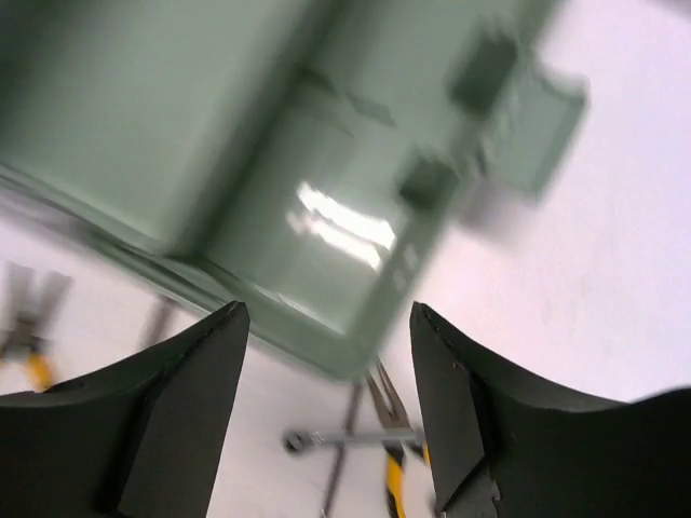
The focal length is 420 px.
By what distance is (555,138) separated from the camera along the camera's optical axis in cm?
29.4

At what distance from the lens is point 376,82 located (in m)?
0.384

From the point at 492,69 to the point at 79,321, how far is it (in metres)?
0.407

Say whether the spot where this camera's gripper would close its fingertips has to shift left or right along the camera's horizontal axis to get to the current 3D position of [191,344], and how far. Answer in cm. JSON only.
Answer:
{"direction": "left", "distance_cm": 3.1}

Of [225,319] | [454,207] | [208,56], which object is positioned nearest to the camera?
[225,319]

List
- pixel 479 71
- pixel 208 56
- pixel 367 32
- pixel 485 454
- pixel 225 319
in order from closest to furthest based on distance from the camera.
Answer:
pixel 485 454
pixel 225 319
pixel 208 56
pixel 479 71
pixel 367 32

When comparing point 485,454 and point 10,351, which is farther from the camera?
point 10,351

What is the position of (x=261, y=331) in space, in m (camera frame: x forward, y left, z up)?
(0.275, 0.055, -0.043)

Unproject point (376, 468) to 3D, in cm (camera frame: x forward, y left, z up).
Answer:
(36.9, -2.7, -17.9)

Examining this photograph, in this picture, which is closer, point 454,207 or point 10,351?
point 454,207

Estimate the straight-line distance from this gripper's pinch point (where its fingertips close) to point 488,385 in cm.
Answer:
7.8

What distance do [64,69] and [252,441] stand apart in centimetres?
31.0

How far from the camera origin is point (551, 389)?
0.077m

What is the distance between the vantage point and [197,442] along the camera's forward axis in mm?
101

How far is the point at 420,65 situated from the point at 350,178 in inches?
4.92

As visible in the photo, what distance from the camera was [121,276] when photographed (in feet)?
1.223

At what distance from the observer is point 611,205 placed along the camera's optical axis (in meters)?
0.390

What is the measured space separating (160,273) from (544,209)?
1.081ft

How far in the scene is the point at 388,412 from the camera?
364mm

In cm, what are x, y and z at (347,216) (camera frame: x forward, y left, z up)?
(37.8, -0.1, 4.4)

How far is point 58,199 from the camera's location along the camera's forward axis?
0.773ft

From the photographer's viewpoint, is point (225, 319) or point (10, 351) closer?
point (225, 319)

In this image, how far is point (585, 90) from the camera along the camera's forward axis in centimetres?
39.6

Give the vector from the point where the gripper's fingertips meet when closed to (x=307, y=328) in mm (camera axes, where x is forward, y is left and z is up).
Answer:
(211, 27, -37)

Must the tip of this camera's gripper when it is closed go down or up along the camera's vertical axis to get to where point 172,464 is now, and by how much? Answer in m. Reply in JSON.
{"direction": "down", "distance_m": 0.025}

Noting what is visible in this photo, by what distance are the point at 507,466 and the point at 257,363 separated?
330 mm

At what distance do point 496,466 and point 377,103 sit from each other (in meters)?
0.363
